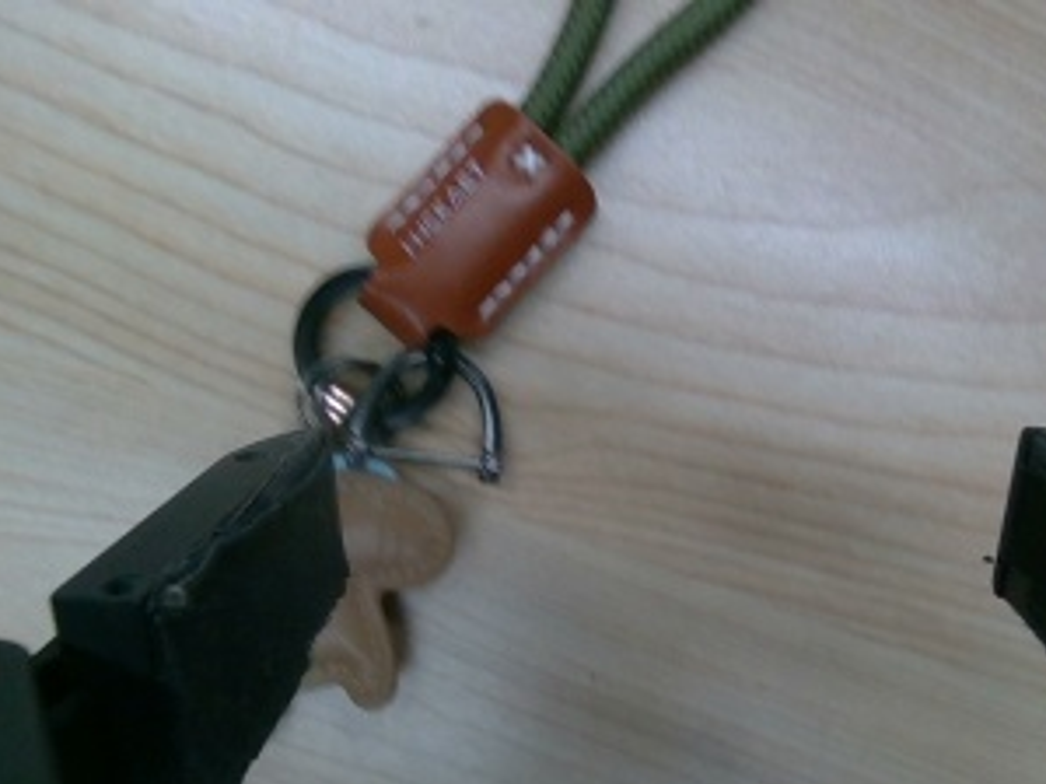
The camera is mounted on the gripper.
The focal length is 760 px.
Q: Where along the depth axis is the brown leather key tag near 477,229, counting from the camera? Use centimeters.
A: 11.9
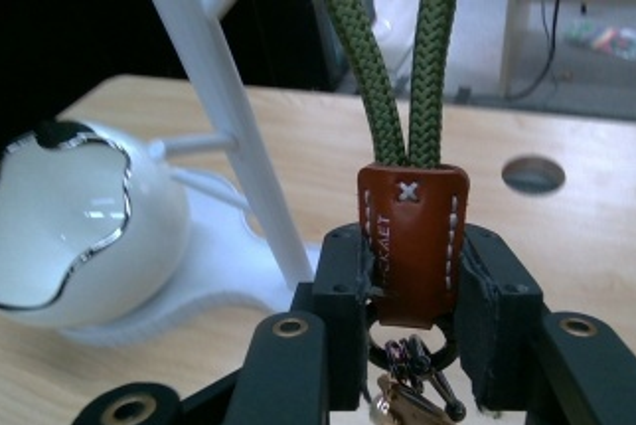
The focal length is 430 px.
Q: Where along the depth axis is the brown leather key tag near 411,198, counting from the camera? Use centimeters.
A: 8.5
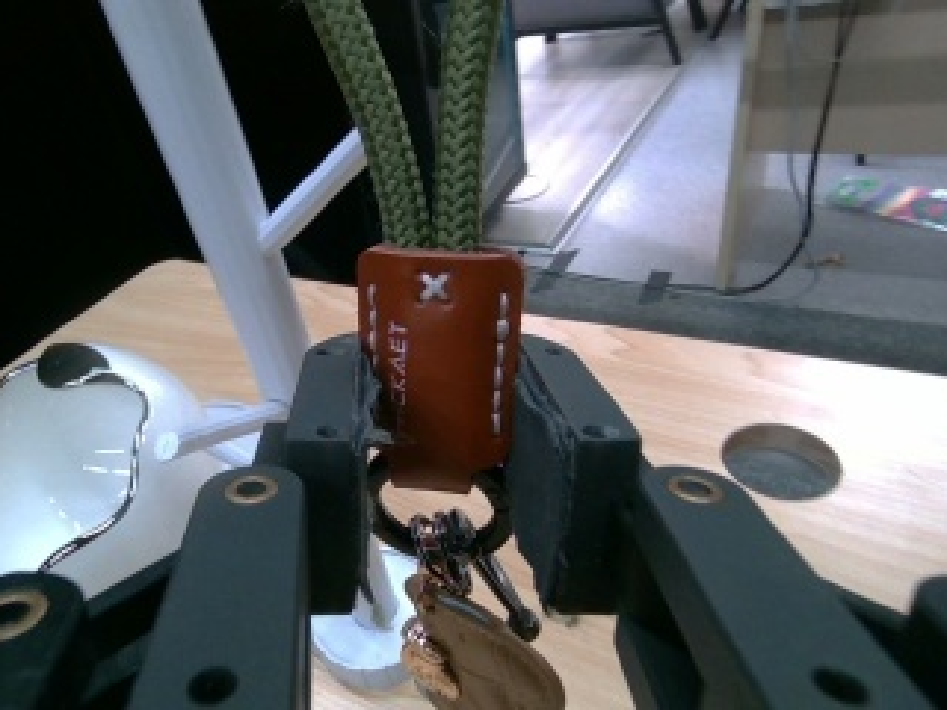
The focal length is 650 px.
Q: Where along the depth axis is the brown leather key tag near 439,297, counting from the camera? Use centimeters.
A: 8.3
